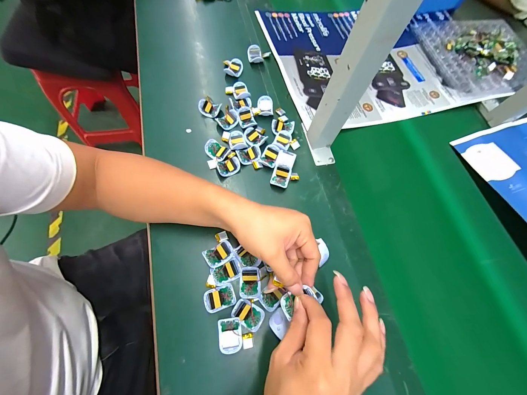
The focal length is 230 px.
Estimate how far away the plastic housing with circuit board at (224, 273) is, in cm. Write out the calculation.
Endpoints: (208, 279), (239, 263)
Real size ~ 5.0 cm
Apparent size = sqrt((239 - 208)**2 + (279 - 263)**2) = 35 px
Depth = focal length * real size / apparent size = 230 * 5.0 / 35 = 32.9 cm
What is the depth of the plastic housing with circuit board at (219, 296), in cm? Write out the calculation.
Endpoints: (203, 303), (234, 293)
Real size ~ 4.6 cm
Apparent size = sqrt((234 - 203)**2 + (303 - 293)**2) = 33 px
Depth = focal length * real size / apparent size = 230 * 4.6 / 33 = 32.1 cm
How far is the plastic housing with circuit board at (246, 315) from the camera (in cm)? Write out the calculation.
Endpoints: (234, 306), (261, 323)
Real size ~ 4.4 cm
Apparent size = sqrt((261 - 234)**2 + (323 - 306)**2) = 32 px
Depth = focal length * real size / apparent size = 230 * 4.4 / 32 = 31.6 cm
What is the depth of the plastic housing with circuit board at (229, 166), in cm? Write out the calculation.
Endpoints: (217, 171), (240, 163)
Real size ~ 4.2 cm
Apparent size = sqrt((240 - 217)**2 + (171 - 163)**2) = 24 px
Depth = focal length * real size / apparent size = 230 * 4.2 / 24 = 40.2 cm
